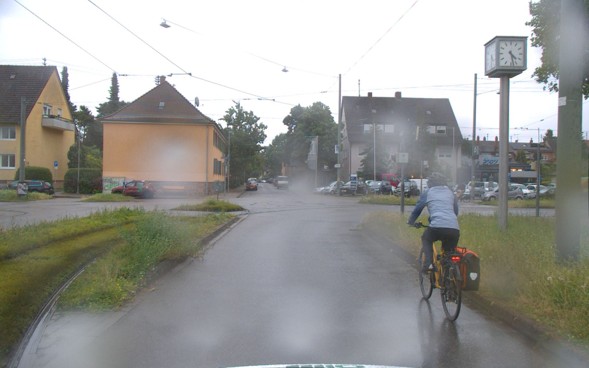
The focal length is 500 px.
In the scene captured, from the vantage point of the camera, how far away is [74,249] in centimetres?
1004

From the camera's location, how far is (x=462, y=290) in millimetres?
5662

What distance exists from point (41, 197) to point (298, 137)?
1428 inches

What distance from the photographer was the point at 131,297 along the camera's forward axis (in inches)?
245

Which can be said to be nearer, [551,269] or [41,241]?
[551,269]

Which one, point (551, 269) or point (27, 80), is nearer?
point (551, 269)

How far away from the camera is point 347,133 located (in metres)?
73.1

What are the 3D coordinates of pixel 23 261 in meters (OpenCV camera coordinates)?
(-4.83, 1.34, 8.67)

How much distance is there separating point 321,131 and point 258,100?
37.7 m

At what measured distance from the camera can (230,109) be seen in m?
74.7

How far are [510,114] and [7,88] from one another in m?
55.9

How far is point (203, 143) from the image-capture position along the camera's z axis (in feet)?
157

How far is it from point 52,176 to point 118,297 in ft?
159

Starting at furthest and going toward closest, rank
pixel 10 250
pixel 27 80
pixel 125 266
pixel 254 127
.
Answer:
pixel 254 127 → pixel 27 80 → pixel 10 250 → pixel 125 266

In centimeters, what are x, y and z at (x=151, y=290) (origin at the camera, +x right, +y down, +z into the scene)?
(-203, 142, 677)

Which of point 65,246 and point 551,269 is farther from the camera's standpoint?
point 65,246

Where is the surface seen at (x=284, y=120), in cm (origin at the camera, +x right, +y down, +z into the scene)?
(-221, -841, 7208)

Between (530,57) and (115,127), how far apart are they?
42.1 meters

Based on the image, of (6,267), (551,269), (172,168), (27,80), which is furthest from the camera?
(27,80)

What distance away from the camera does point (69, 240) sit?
11.3 meters

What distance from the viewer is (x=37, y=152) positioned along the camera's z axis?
5269 cm

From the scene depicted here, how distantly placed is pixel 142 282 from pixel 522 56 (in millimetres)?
10195

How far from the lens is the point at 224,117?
239 ft
